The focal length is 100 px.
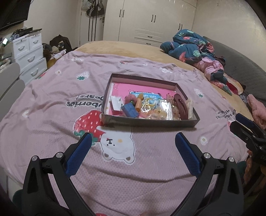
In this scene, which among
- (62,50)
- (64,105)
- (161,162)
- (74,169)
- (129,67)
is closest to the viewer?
(74,169)

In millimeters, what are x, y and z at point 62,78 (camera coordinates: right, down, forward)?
(-308, -116, 356)

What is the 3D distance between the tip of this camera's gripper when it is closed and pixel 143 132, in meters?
0.138

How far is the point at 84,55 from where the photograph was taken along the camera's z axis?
597 millimetres

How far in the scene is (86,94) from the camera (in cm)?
32.4

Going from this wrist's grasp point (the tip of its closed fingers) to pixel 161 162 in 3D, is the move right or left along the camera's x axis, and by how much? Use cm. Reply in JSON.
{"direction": "right", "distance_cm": 6.6}

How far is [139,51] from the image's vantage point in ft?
3.328

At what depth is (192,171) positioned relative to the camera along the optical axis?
62mm

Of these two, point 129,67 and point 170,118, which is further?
point 129,67

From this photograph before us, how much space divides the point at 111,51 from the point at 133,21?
1.909 meters

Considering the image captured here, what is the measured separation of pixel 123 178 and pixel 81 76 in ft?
1.359

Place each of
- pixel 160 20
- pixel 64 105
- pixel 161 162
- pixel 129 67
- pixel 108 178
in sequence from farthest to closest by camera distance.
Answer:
pixel 160 20 → pixel 129 67 → pixel 64 105 → pixel 161 162 → pixel 108 178

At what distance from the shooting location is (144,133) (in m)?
0.258

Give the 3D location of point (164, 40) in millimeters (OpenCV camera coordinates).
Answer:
(843, -1762, 2278)

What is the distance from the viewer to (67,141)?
0.194 metres

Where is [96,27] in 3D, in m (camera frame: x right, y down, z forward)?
(-1.104, -2.349, 2.273)

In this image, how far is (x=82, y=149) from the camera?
0.278 ft

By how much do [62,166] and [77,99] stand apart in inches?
11.42

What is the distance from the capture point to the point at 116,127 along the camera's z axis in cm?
25.8

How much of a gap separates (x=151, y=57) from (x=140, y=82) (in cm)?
57.7

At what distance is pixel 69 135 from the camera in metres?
0.204

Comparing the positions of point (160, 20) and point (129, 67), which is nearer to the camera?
point (129, 67)

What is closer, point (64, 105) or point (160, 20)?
point (64, 105)

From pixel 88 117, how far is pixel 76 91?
0.423 ft

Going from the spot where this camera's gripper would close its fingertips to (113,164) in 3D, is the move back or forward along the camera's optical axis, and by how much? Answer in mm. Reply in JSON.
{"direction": "forward", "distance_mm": 52}

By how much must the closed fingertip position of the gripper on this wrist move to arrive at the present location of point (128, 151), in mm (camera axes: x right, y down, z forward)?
(-11, 65, 81)

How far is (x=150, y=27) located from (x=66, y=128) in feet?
9.182
